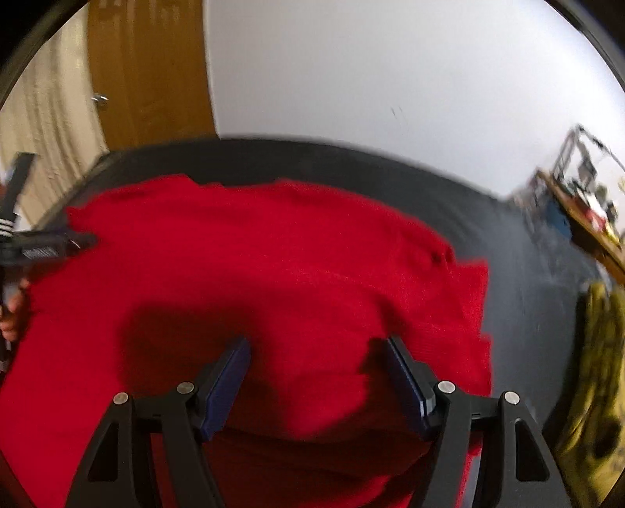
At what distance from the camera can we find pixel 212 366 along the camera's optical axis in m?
0.082

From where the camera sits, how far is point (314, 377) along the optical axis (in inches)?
3.94

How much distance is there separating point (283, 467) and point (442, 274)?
0.149 meters

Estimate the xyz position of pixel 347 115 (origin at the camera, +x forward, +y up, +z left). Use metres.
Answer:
(1.132, 0.883, -0.173)

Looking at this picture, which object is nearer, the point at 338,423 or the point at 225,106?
the point at 338,423

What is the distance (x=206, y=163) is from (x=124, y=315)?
239mm

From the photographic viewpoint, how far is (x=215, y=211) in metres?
0.174

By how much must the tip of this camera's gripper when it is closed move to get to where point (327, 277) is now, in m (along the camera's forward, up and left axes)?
(0.000, 0.034, -0.005)

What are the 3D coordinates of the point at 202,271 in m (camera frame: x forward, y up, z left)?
(0.133, 0.001, 0.068)

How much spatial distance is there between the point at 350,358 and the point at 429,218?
17.3 cm

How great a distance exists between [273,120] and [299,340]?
61.61 inches

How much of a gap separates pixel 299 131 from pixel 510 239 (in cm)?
141.1

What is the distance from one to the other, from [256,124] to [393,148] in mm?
896

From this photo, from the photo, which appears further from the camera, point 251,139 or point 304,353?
point 251,139

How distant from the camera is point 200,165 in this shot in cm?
27.4

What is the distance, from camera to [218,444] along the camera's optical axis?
0.292 feet

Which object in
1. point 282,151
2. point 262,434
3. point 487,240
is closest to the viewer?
point 262,434

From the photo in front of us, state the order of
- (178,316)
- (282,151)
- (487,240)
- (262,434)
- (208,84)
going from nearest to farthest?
1. (262,434)
2. (178,316)
3. (487,240)
4. (282,151)
5. (208,84)

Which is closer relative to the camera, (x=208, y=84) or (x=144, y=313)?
(x=144, y=313)

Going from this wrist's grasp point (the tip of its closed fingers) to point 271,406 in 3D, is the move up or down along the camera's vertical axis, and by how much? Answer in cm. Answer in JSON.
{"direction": "down", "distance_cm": 2.3}

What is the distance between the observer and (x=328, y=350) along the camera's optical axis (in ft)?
0.351

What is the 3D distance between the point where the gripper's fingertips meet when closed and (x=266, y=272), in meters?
0.047

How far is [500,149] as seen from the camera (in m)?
0.892

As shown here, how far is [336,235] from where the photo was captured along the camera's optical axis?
0.536ft

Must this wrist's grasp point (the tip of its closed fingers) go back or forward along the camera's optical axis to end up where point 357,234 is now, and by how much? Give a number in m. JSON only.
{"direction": "forward", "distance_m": 0.036}

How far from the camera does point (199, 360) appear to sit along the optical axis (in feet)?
0.347

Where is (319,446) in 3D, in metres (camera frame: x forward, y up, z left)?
(0.090, -0.080, -0.001)
